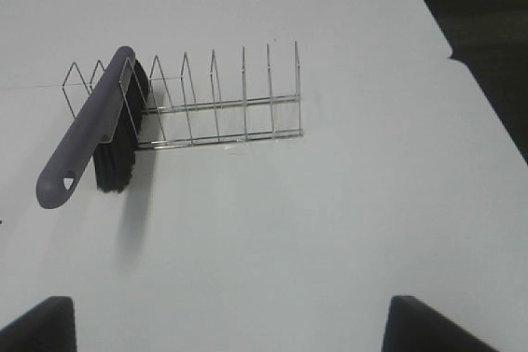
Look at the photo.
From the lens, the brush is about 480 millimetres away.
The lateral correction needed for the brush is to the left.
